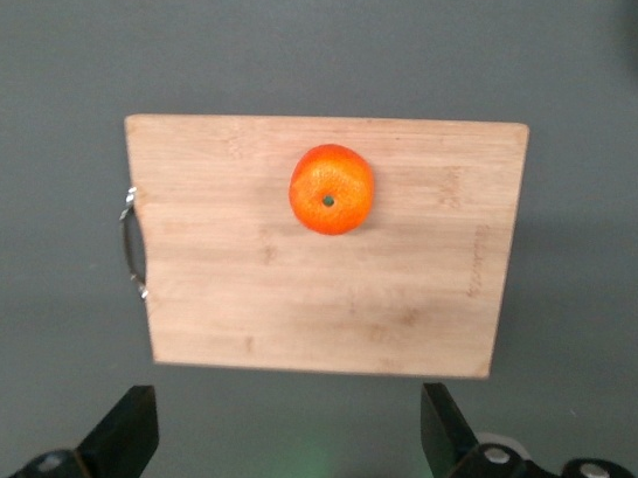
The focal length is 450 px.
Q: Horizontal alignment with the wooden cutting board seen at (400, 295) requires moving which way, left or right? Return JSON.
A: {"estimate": "right"}
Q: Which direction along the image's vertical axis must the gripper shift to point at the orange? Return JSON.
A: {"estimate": "up"}
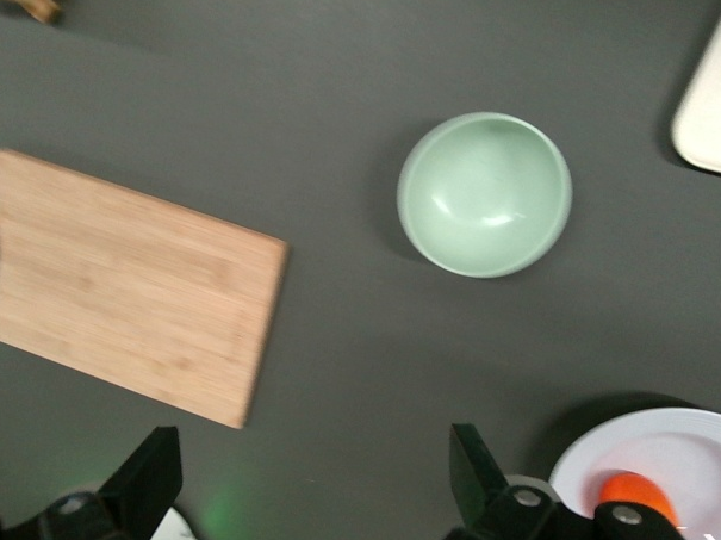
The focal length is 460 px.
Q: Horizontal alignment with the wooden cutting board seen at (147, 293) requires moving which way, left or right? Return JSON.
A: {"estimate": "left"}
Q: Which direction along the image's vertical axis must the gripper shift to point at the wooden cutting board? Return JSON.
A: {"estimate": "up"}
